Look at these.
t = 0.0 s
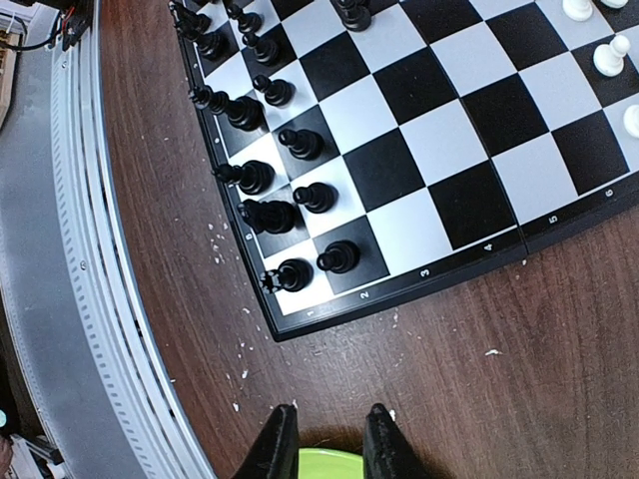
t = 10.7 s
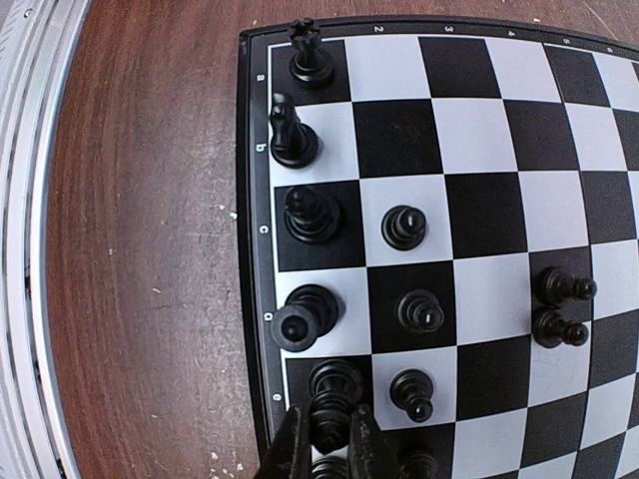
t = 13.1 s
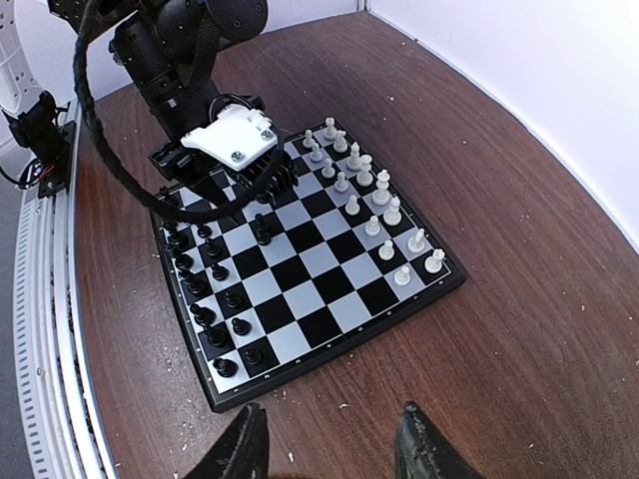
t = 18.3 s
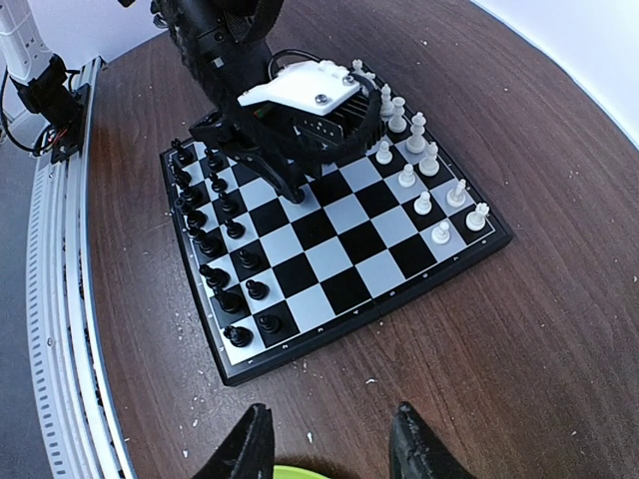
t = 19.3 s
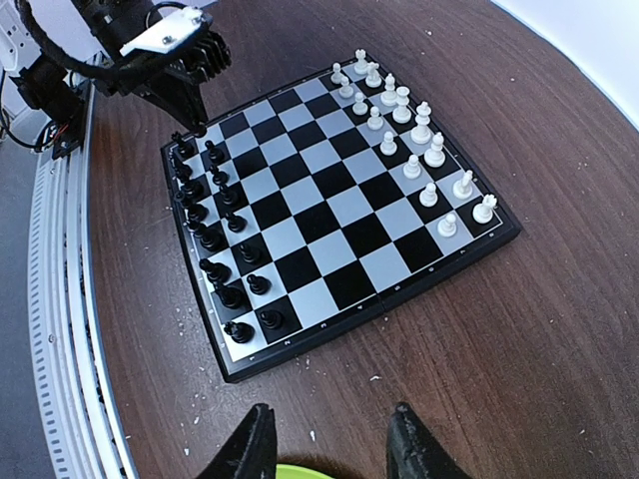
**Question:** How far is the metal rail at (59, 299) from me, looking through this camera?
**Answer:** ~32.0cm

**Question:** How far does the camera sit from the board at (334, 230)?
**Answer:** ~28.9cm

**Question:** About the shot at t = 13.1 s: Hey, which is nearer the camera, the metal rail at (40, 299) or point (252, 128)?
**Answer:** point (252, 128)

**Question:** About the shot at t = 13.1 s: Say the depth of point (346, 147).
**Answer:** ~42.3cm

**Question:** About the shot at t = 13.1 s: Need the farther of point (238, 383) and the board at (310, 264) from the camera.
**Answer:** the board at (310, 264)

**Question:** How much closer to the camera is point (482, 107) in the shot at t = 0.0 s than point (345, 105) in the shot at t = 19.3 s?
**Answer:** 21.0cm

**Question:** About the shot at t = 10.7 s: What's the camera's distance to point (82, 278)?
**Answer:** ~14.6cm

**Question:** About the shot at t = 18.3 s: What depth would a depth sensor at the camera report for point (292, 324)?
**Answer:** ~26.9cm

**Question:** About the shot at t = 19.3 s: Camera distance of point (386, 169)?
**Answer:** ~30.5cm

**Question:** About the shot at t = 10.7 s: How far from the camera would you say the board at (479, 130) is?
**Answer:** ~11.9cm

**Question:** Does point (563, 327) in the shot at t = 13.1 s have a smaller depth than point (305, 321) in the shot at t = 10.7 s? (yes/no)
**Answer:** no

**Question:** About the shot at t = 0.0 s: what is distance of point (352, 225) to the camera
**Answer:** ~16.4cm

